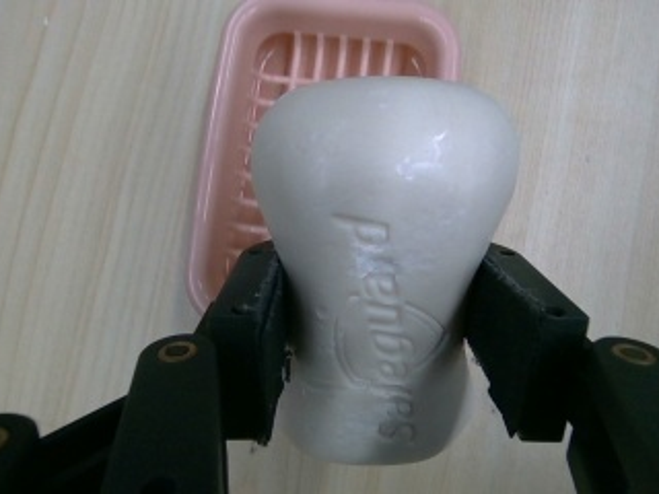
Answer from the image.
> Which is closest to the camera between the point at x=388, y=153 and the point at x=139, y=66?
the point at x=388, y=153
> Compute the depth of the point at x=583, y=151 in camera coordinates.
about 178 mm
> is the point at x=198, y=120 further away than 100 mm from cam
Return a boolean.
true
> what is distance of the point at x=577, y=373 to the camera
about 69 mm
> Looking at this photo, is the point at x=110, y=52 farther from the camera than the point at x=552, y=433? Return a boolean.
true
